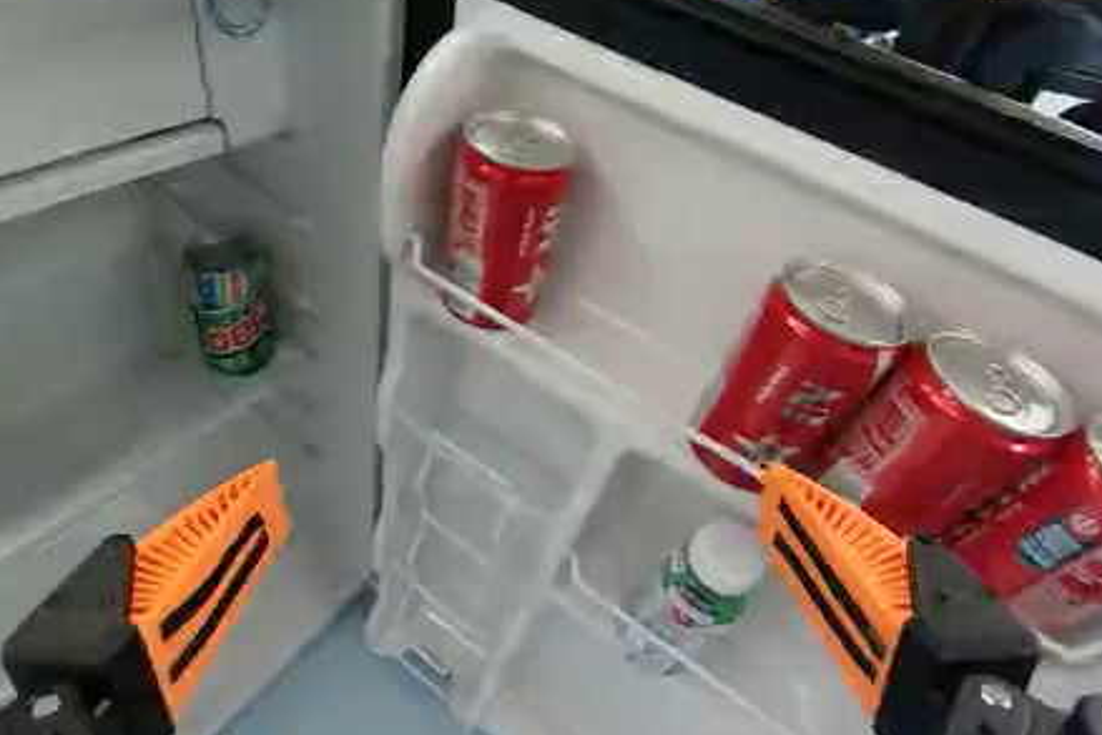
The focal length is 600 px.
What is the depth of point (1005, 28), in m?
2.057
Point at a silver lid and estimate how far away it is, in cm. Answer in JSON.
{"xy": [997, 385], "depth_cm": 22.0}
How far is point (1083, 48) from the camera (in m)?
2.004
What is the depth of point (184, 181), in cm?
53.6
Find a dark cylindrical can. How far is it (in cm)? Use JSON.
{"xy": [827, 334], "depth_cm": 22.9}
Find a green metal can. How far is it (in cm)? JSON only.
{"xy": [229, 272], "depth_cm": 47.1}
